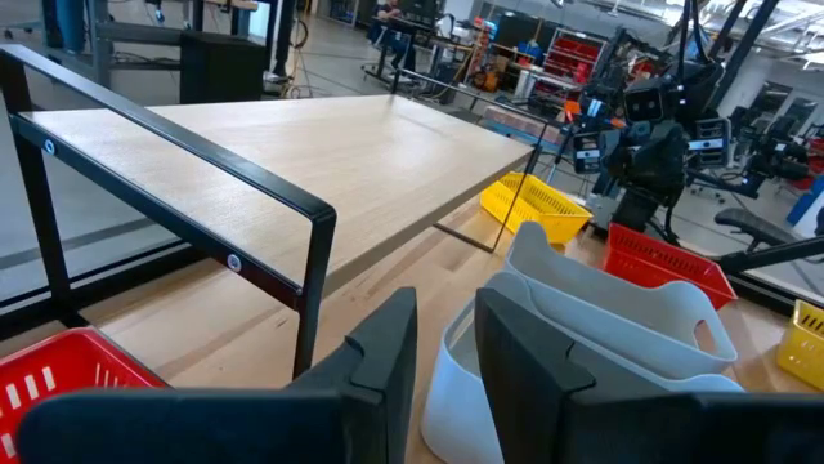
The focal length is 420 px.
The left/right displacement of the red basket at (75, 361) relative to the tool tip is 18.8cm left.
The remaining forward travel before the fingers are even with the red basket at (75, 361) is 8.3cm.
The gripper-frame vertical offset from the gripper line to the red basket at (75, 361) comes out to 8.0cm down.
